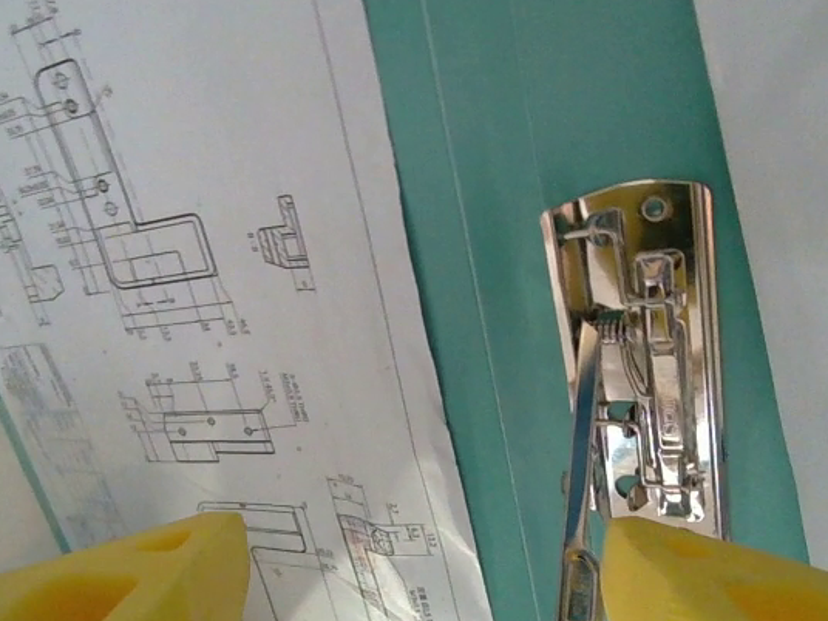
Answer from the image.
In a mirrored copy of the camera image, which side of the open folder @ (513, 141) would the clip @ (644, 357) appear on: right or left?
left

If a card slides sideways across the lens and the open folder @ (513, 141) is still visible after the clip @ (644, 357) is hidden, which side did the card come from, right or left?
right

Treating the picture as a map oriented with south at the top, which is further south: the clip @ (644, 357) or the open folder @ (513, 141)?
the open folder

